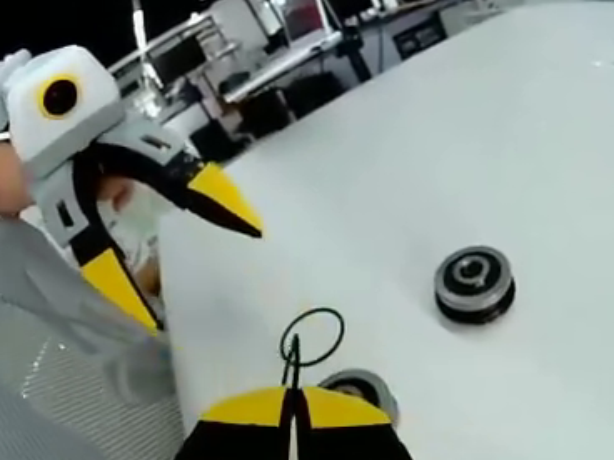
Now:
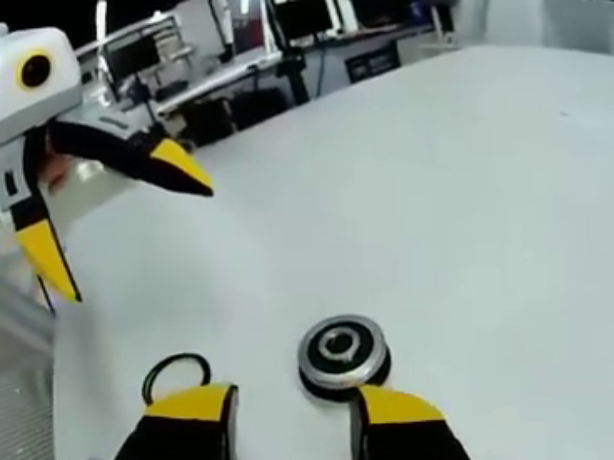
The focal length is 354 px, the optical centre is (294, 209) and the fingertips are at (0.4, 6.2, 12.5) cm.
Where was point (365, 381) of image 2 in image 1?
[494, 304]
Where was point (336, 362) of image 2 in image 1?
[470, 286]
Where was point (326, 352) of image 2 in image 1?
[460, 278]
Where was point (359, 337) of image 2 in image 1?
[488, 263]
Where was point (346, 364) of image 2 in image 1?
[478, 287]
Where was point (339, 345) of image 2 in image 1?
[472, 271]
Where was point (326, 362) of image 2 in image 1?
[461, 286]
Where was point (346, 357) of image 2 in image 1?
[478, 281]
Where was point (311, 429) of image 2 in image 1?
[451, 352]
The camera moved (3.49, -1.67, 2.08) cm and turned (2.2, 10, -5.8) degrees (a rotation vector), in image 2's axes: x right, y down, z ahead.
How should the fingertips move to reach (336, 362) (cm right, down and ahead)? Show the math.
In image 1: (470, 286)
Lens distortion: too large to triangulate
Depth by eye ≈ 14.4 cm
Right of the camera ≈ 1.8 cm
Down from the camera ≈ 6.7 cm
From the fingertips = (right, down, depth) - fingertips = (1.8, 6.7, 14.4) - (0.4, 6.2, 12.5) = (1.4, 0.5, 1.9) cm
Would the fingertips close on that exact spot? no
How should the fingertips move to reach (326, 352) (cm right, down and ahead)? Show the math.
In image 1: (460, 278)
Lens distortion: too large to triangulate
Depth by eye ≈ 14.8 cm
Right of the camera ≈ 1.4 cm
Down from the camera ≈ 6.4 cm
From the fingertips = (right, down, depth) - fingertips = (1.4, 6.4, 14.8) - (0.4, 6.2, 12.5) = (1.0, 0.2, 2.3) cm
Would the fingertips close on that exact spot? no
